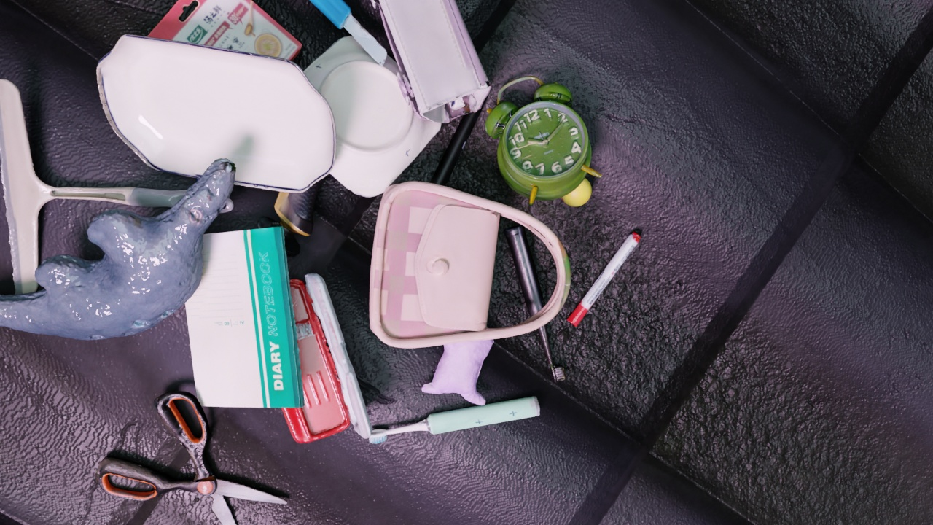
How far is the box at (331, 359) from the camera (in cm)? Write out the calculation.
Edge pixels: (291, 280), (336, 433)
Real size parallel to the image plane ≈ 18.9 cm
Size in the image = √((336 − 291)² + (433 − 280)²) = 159 px
Focal length ≈ 670 px
Depth = focal length × real size / size in the image = 670 × 18.9 / 159 = 79.6 cm
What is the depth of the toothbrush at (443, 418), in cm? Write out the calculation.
Edge pixels: (369, 435), (540, 405)
Real size parallel to the image plane ≈ 22.2 cm
Size in the image = √((540 − 369)² + (435 − 405)²) = 174 px
Depth = focal length × real size / size in the image = 670 × 22.2 / 174 = 85.5 cm
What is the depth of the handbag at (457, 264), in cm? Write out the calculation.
Edge pixels: (369, 270), (570, 269)
Real size parallel to the image plane ≈ 23.7 cm
Size in the image = √((570 − 369)² + (270 − 269)²) = 201 px
Depth = focal length × real size / size in the image = 670 × 23.7 / 201 = 79.0 cm
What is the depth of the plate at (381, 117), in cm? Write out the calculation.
Edge pixels: (317, 57), (401, 173)
Real size parallel to the image plane ≈ 16.8 cm
Size in the image = √((401 − 317)² + (173 − 57)²) = 143 px
Depth = focal length × real size / size in the image = 670 × 16.8 / 143 = 78.7 cm
